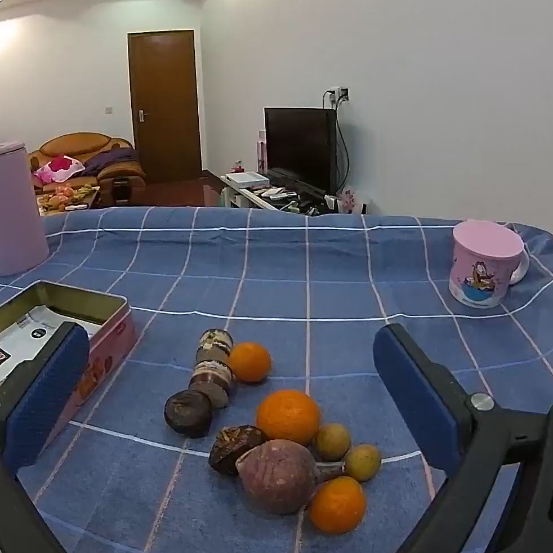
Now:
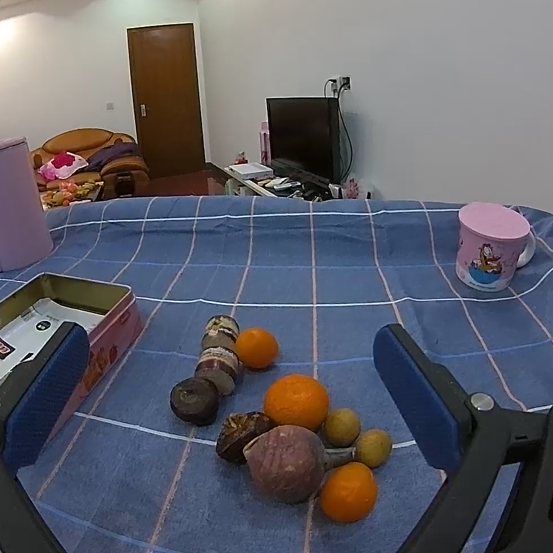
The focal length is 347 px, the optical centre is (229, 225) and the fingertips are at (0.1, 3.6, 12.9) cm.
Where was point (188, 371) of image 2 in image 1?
[182, 383]
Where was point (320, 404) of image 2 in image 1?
[312, 418]
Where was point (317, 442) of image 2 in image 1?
[308, 456]
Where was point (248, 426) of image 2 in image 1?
[240, 439]
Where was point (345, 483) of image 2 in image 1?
[335, 496]
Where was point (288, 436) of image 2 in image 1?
[279, 450]
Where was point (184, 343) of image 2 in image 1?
[179, 355]
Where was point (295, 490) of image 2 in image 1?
[286, 502]
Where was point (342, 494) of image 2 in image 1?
[331, 506]
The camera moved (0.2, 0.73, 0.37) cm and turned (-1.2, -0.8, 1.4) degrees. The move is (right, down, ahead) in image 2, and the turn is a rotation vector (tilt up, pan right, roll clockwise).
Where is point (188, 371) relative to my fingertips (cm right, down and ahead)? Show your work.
Same point in image 1: (182, 383)
Lens distortion: too large to triangulate
Estimated depth ≈ 28.8 cm
Right of the camera ≈ -3.7 cm
Down from the camera ≈ 13.0 cm
From the fingertips = (right, down, depth) - fingertips = (-3.7, 13.0, 28.8) - (0.1, 3.6, 12.9) = (-3.8, 9.4, 15.9) cm
Would closing now pinch that exact spot? no
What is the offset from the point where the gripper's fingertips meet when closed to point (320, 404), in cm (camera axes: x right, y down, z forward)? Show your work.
Same point in image 1: (312, 418)
Lens distortion: too large to triangulate
Estimated depth ≈ 20.9 cm
Right of the camera ≈ 6.2 cm
Down from the camera ≈ 12.2 cm
From the fingertips = (right, down, depth) - fingertips = (6.2, 12.2, 20.9) - (0.1, 3.6, 12.9) = (6.1, 8.6, 8.0) cm
Would closing now pinch that exact spot? no
